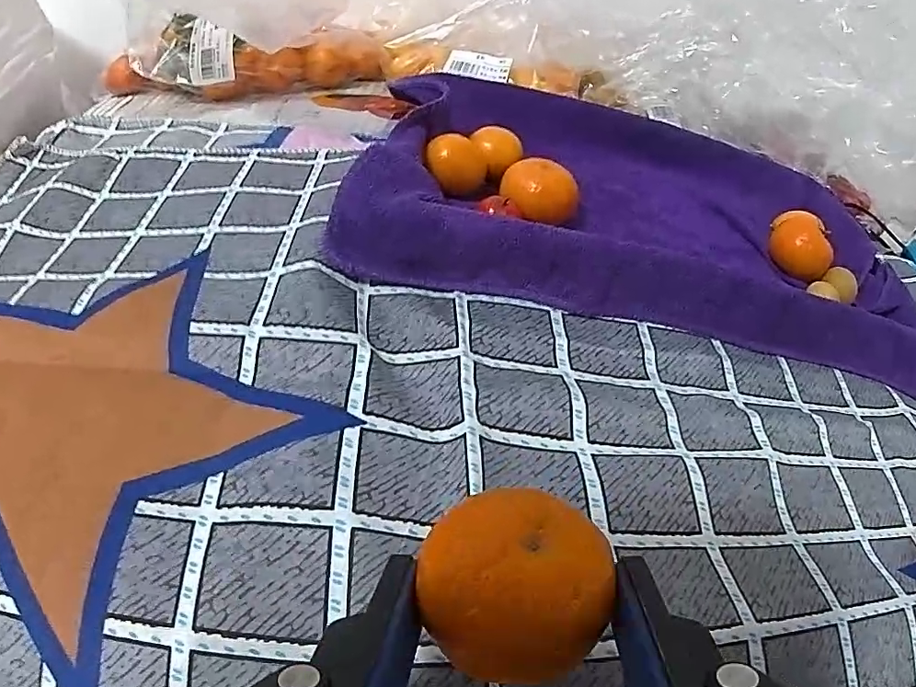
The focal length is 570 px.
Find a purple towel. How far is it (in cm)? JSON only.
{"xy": [650, 185], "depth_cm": 36.8}
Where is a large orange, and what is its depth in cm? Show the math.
Position in the image: (517, 575)
Edge pixels: (416, 585), (614, 585)
Size in the image = 614 - 416 = 198 px
Real size ~ 3.9 cm
Depth = focal length * real size / size in the image = 570 * 3.9 / 198 = 11.2 cm
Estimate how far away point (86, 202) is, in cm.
23.0
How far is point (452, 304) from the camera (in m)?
0.235
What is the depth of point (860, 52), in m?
0.304
